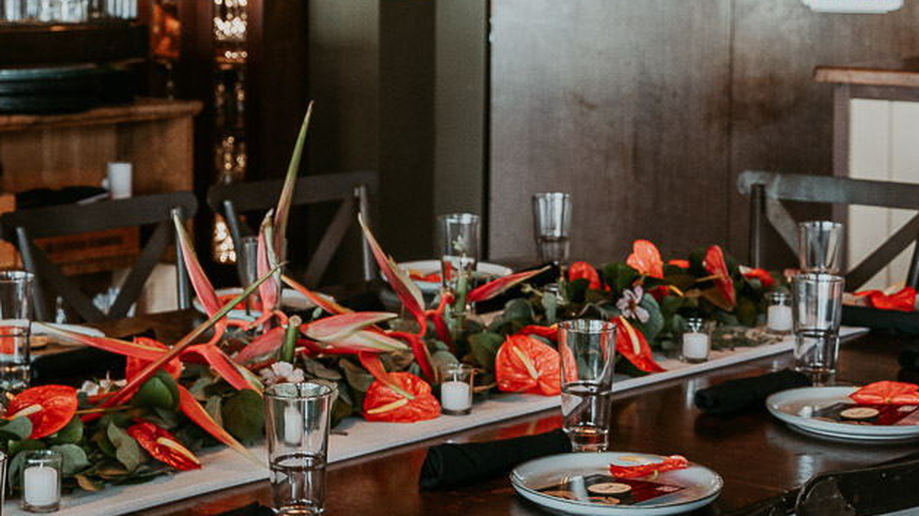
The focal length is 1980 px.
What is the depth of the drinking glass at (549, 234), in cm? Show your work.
Opposite edges: (551, 191), (551, 266)
Physical size: about 13.1 cm
Size in the image = 266 - 191 = 75 px
Distance from the camera = focal length * physical size / size in the image = 1980 * 13.1 / 75 = 345.8 cm
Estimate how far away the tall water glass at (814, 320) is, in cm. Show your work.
Opposite edges: (817, 271), (817, 384)
Physical size: about 17.9 cm
Size in the image = 384 - 271 = 113 px
Distance from the camera = focal length * physical size / size in the image = 1980 * 17.9 / 113 = 313.6 cm
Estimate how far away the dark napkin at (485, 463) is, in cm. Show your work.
Opposite edges: (420, 467), (568, 449)
Physical size: about 19.7 cm
Size in the image = sqrt((568 - 420)^2 + (467 - 449)^2) = 149 px
Distance from the camera = focal length * physical size / size in the image = 1980 * 19.7 / 149 = 261.8 cm
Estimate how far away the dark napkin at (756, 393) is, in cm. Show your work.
Opposite edges: (693, 406), (807, 377)
Physical size: about 17.6 cm
Size in the image = sqrt((807 - 693)^2 + (406 - 377)^2) = 118 px
Distance from the camera = focal length * physical size / size in the image = 1980 * 17.6 / 118 = 295.3 cm
